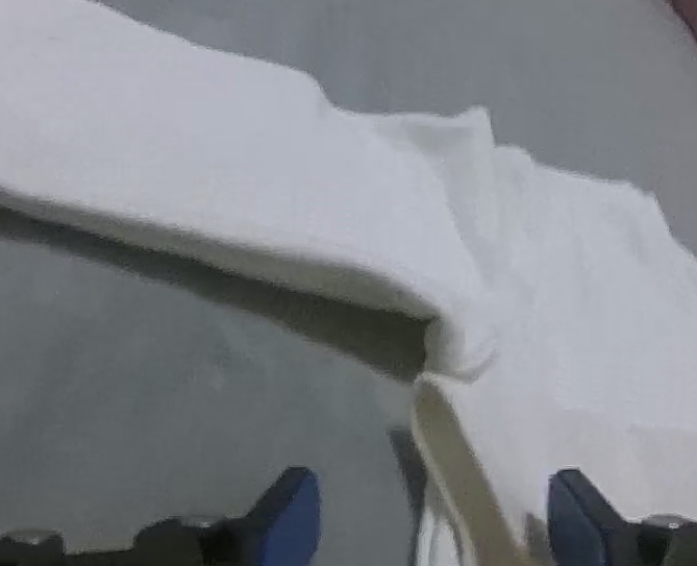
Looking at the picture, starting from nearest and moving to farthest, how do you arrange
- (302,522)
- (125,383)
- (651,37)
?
(302,522)
(125,383)
(651,37)

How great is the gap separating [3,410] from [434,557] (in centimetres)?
9.3

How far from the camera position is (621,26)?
0.663m

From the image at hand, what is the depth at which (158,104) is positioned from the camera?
206 mm

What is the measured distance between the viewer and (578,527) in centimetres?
12.2

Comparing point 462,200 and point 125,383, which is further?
point 462,200

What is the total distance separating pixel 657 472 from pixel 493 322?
0.066m

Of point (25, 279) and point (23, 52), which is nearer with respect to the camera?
point (25, 279)

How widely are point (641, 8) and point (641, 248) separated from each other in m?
0.613

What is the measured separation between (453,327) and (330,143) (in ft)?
0.253

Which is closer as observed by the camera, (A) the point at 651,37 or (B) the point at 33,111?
(B) the point at 33,111

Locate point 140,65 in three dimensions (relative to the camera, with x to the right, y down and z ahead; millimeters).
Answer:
(-62, -63, 217)

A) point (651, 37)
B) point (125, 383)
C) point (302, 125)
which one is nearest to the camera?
point (125, 383)

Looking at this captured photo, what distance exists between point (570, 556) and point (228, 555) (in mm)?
58

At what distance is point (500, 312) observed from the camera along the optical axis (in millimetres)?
228

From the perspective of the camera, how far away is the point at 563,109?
40.7 cm

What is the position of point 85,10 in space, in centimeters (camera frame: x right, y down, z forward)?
(-8.3, -8.4, 22.3)

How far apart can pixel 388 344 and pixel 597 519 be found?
0.094 meters

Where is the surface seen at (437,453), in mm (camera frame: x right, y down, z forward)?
(20, 40, 178)

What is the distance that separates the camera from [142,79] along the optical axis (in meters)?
0.212

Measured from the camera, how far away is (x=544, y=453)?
0.630 feet

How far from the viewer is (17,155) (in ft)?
0.539

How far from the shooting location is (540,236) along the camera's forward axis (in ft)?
0.892
